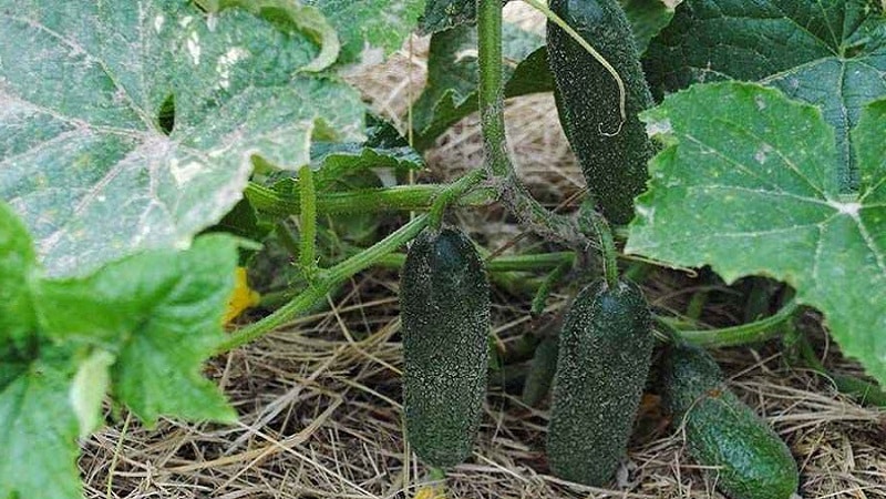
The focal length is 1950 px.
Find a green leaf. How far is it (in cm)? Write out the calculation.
Location: (153, 325)
Opposite edges: (51, 281), (235, 416)
Apparent size = √((235 - 51)² + (416 - 281)²) = 228 px
Actual size ≈ 8.1 cm
Depth = focal length · actual size / apparent size = 1950 · 8.1 / 228 = 69.3 cm
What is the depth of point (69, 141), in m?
0.827
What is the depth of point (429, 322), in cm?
93.6
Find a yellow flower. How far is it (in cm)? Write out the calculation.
Location: (240, 296)
Opposite edges: (229, 322), (245, 267)
Apparent size = √((245 - 229)² + (322 - 267)²) = 57 px
Actual size ≈ 3.2 cm
Depth = focal length · actual size / apparent size = 1950 · 3.2 / 57 = 109.5 cm
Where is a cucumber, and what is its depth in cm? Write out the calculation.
Location: (444, 344)
Opposite edges: (444, 228), (444, 466)
Apparent size = 466 - 228 = 238 px
Actual size ≈ 11.5 cm
Depth = focal length · actual size / apparent size = 1950 · 11.5 / 238 = 94.2 cm
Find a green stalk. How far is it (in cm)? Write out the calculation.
Location: (363, 200)
Opposite edges: (250, 202), (494, 195)
Apparent size = √((494 - 250)² + (202 - 195)²) = 244 px
Actual size ≈ 11.5 cm
Depth = focal length · actual size / apparent size = 1950 · 11.5 / 244 = 91.9 cm
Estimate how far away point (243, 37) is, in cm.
82.1
